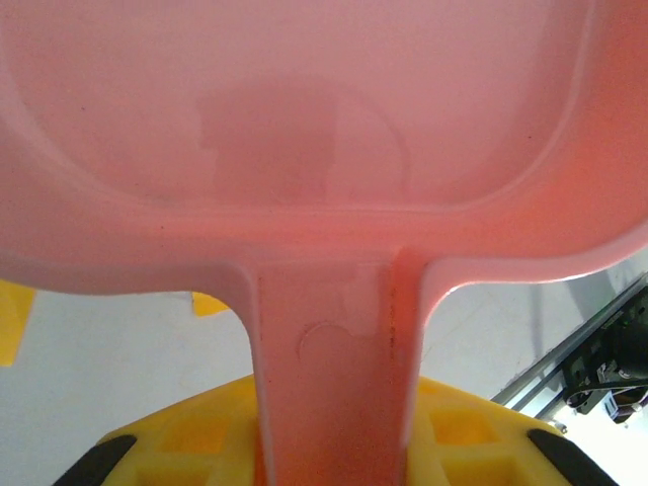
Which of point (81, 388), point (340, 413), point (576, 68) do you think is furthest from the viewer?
point (81, 388)

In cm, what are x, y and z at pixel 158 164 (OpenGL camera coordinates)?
(-3.5, 1.6, -8.3)

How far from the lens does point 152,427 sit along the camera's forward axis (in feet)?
0.218

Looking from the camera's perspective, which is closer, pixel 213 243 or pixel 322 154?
pixel 213 243

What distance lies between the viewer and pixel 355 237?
71 mm

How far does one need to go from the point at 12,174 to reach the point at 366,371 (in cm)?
7.1

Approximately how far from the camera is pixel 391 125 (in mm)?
87

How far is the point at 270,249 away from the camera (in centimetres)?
6.3

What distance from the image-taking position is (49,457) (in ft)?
0.724

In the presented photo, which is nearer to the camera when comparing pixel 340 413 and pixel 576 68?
pixel 340 413

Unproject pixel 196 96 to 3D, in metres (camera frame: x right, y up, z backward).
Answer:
(-0.026, 0.030, -0.081)

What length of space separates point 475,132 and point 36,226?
87mm

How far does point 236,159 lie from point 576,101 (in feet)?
0.245

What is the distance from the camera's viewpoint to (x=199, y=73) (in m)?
0.081

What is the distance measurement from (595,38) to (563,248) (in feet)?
0.161

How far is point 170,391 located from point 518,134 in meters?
0.244

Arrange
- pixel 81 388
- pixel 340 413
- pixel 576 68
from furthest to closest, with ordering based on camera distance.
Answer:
pixel 81 388 → pixel 576 68 → pixel 340 413

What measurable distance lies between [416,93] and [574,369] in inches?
18.24

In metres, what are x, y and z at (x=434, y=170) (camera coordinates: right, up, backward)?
(0.025, 0.016, -0.089)

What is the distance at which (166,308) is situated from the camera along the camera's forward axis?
9.74 inches

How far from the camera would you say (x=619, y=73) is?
0.079 m

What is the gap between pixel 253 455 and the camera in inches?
2.44
